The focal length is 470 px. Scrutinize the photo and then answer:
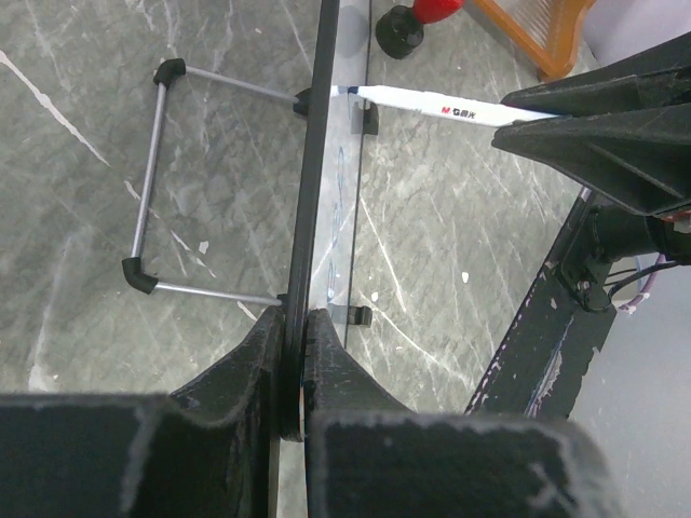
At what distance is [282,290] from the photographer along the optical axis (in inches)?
12.79

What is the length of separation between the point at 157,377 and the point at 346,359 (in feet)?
0.69

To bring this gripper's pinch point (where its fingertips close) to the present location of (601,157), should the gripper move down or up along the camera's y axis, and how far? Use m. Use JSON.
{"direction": "up", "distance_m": 0.062}

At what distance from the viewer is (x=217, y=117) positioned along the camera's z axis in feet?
1.04

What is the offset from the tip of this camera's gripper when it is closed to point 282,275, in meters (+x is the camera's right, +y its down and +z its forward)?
(-0.029, -0.007, 0.178)

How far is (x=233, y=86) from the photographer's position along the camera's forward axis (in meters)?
0.33

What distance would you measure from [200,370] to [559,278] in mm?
390

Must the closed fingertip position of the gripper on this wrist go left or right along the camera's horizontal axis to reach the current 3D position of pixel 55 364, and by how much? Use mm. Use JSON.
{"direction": "left", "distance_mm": 143}

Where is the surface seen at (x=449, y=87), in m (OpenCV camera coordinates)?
(0.101, -0.167, 0.461)

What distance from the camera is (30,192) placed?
0.814ft

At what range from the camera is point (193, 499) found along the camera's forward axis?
4.1cm

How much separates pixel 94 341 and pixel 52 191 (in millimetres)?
89

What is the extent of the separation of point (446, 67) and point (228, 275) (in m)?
0.31

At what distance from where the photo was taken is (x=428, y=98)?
202 mm

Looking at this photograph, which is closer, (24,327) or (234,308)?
(24,327)

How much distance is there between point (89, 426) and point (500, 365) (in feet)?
1.46

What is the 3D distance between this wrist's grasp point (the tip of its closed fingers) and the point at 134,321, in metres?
0.16

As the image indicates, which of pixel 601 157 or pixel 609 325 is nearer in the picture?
pixel 601 157

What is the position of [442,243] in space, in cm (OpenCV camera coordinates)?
(8.6, -1.4, 42.2)

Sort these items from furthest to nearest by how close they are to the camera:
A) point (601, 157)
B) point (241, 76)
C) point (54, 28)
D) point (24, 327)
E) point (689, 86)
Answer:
point (241, 76), point (54, 28), point (24, 327), point (601, 157), point (689, 86)

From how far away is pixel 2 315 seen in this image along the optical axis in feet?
0.76

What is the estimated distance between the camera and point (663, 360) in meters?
0.60

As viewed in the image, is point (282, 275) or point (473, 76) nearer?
point (282, 275)

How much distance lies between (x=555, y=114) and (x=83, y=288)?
257 mm

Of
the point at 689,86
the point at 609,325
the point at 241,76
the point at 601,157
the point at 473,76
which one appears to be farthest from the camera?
the point at 609,325

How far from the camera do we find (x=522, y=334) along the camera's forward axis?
46.2 centimetres

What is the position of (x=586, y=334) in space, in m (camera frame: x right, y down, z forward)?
(0.261, 0.082, 0.519)
